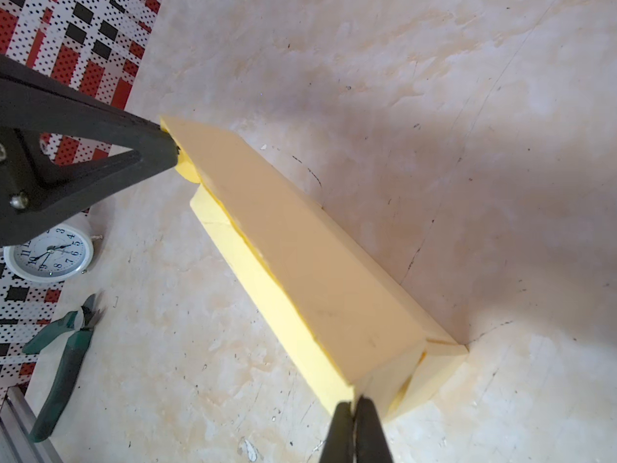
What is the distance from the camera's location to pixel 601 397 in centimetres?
14.3

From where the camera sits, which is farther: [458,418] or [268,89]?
[268,89]

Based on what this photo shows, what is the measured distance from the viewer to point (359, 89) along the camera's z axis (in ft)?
0.90

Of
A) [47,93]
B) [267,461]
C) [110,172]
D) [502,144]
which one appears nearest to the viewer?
[47,93]

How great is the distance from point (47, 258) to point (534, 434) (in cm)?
52.8

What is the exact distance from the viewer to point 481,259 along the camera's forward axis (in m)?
0.19

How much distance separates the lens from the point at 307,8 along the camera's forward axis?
33.8 cm

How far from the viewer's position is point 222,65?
1.338 ft

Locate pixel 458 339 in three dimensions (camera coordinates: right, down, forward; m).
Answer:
(0.092, 0.061, 0.189)

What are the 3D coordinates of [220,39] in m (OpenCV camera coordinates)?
(-0.103, -0.220, 0.423)

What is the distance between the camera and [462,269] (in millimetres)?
196

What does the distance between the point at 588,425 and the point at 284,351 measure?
7.76 inches

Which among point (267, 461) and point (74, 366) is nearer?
point (267, 461)

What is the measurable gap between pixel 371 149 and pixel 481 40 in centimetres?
10.3

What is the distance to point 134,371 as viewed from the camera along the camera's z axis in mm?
379

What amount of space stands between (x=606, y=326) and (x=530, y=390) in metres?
0.05

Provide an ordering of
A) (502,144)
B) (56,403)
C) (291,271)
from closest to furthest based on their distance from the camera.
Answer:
(291,271) < (502,144) < (56,403)

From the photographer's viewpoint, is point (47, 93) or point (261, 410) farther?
point (261, 410)

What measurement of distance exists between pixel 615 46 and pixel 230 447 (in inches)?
14.69

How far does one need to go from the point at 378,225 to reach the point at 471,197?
0.218 feet

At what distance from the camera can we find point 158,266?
39.4cm

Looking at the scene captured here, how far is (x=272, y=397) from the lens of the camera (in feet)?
0.86

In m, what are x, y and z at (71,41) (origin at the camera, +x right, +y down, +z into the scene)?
(-0.341, -0.259, 0.535)
